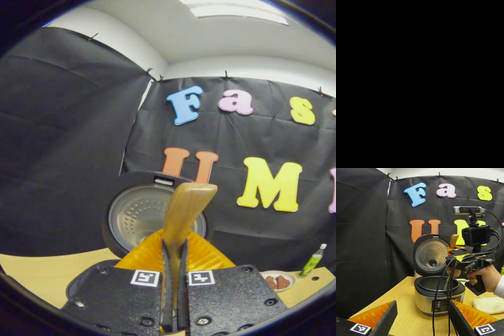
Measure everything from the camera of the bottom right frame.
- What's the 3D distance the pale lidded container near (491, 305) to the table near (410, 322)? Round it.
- about 15 in
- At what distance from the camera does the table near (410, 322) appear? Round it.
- about 14 in
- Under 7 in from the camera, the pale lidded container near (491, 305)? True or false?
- false
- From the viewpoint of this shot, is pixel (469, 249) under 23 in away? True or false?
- true
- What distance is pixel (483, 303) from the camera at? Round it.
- about 16 in
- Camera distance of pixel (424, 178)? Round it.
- about 43 in
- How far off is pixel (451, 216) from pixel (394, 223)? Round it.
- about 24 in
